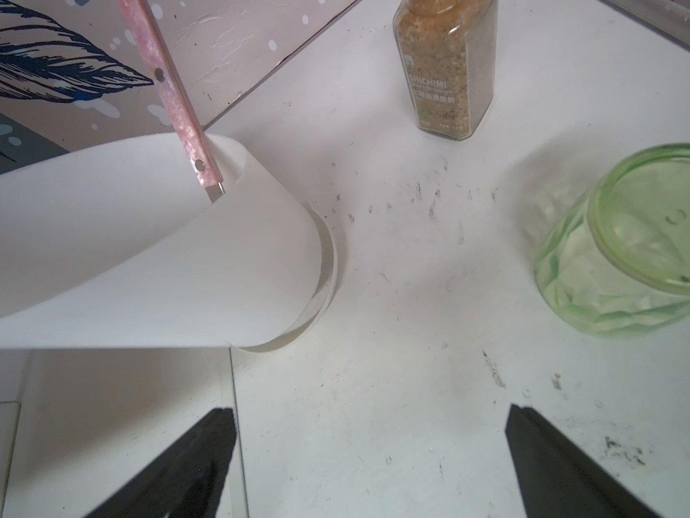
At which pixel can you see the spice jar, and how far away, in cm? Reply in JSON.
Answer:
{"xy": [447, 67], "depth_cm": 17.0}

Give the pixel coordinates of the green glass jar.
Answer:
(661,241)

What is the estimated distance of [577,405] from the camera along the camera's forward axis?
15.1 centimetres

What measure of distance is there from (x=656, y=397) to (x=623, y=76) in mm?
200

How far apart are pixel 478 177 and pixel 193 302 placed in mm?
200

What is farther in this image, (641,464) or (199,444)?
(641,464)

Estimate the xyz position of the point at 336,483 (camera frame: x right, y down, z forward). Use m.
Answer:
(-0.005, 0.137, 0.192)

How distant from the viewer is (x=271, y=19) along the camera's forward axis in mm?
363

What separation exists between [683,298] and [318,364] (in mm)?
199

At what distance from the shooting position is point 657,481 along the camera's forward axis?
0.427 feet

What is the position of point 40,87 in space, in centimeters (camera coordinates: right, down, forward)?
(-32.8, -17.3, 34.3)

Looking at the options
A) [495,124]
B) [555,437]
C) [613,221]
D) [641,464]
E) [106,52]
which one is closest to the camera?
[555,437]

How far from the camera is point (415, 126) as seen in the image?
0.817 feet

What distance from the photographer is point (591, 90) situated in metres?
0.196

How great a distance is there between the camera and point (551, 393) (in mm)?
157

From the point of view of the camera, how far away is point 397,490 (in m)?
0.176

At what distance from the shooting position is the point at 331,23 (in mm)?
351

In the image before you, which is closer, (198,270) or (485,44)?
(198,270)

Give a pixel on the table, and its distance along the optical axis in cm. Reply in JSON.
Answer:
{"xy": [401, 291], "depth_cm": 21.1}

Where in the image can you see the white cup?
(133, 251)
